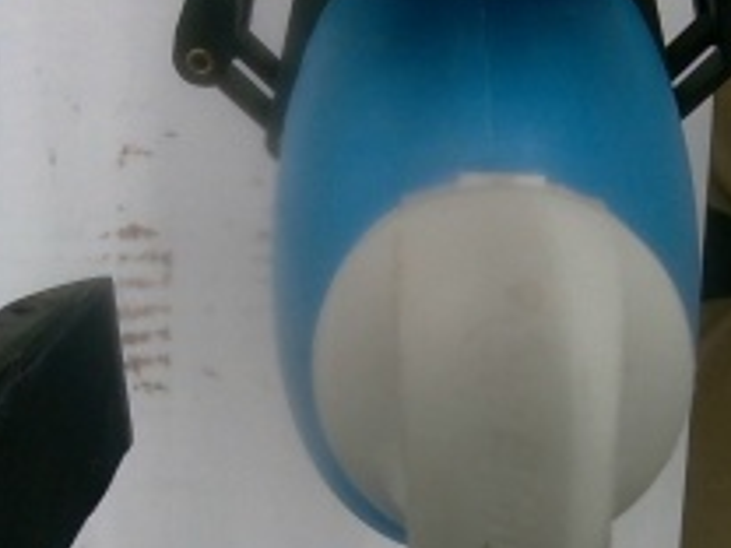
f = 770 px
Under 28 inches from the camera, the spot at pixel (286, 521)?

Yes.

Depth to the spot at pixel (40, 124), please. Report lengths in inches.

Approximately 12.7 inches.

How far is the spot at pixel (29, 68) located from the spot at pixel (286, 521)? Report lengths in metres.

approx 0.221 metres

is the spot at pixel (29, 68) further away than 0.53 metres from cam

No.

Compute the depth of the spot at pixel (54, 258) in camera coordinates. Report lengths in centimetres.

The camera is 32.6 centimetres from the spot at pixel (54, 258).

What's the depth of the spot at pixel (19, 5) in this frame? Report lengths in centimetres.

Maybe 31.8 centimetres.

